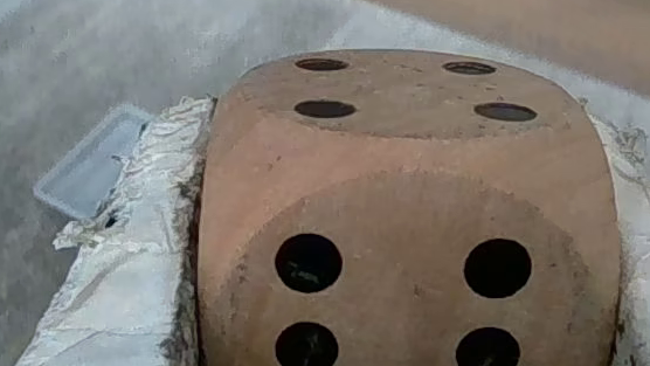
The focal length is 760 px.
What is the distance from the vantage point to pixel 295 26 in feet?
3.79

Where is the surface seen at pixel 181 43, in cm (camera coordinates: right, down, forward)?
(-21.9, -21.1, 113.7)

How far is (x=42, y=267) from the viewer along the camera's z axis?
2.908 ft

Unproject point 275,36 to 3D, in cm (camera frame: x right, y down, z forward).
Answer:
(-7.7, -22.1, 113.8)

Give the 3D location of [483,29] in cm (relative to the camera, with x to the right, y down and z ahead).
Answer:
(23.8, -23.2, 114.0)

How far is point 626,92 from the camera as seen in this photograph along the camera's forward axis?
3.391 ft

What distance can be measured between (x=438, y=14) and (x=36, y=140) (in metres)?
0.62

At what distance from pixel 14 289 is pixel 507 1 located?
2.705ft

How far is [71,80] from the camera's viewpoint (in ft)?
3.60

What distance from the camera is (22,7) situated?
3.991ft

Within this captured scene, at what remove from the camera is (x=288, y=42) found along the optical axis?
1.09m

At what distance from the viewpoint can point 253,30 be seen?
1.15 m

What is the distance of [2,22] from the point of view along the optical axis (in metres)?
1.19

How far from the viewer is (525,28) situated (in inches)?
44.73
